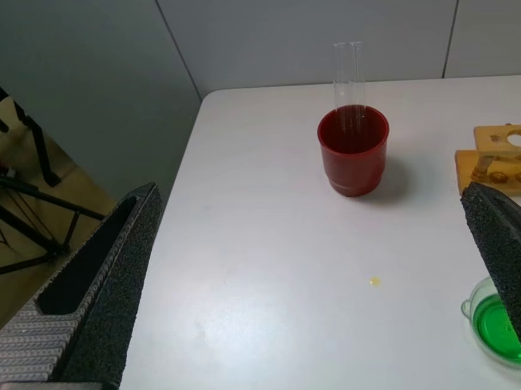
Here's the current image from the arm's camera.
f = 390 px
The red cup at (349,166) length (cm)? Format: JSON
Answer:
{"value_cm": 11.2}
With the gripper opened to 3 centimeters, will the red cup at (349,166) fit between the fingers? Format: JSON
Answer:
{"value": false}
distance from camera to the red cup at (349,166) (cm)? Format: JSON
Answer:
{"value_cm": 44.8}
